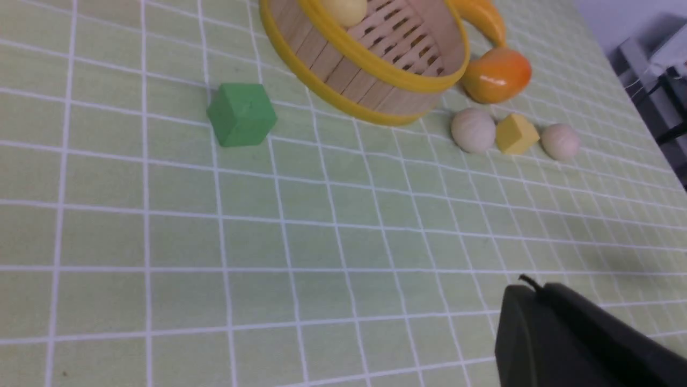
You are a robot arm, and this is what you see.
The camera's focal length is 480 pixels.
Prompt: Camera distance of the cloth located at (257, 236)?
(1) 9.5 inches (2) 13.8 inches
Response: 2

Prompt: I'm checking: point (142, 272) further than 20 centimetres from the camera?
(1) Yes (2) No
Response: 1

